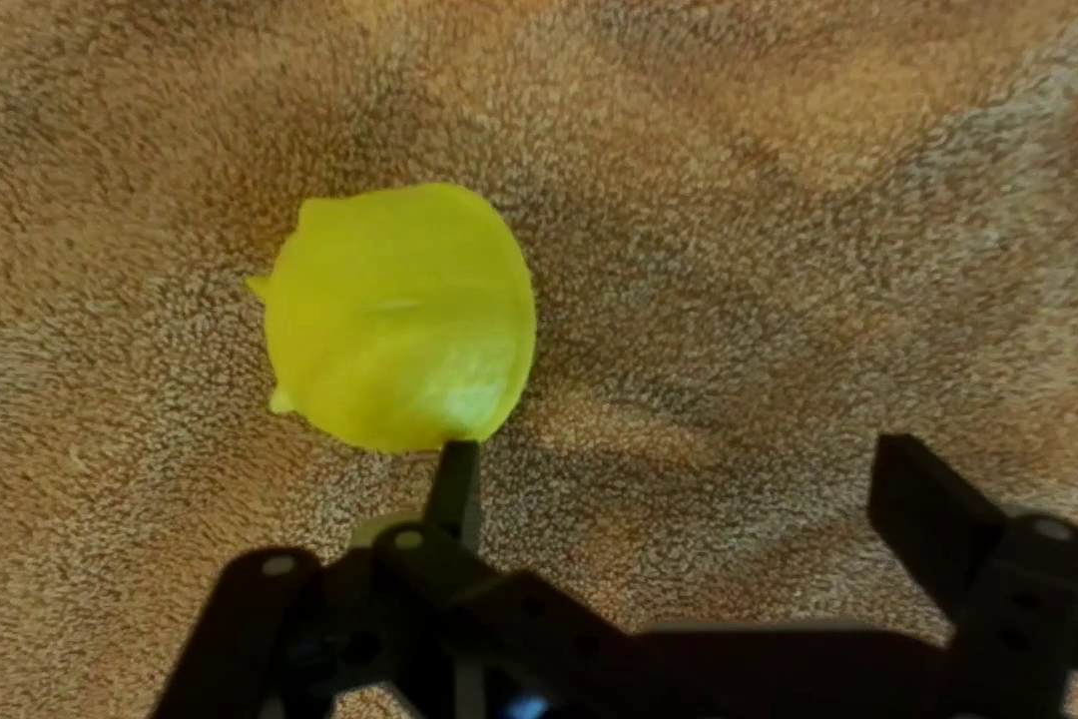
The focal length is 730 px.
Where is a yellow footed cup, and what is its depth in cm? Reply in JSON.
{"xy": [392, 293], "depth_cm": 14.5}
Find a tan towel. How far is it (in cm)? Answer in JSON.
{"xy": [831, 193], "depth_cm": 17.5}
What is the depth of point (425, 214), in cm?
15.2
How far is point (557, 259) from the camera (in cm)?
18.1
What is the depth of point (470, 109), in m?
0.168
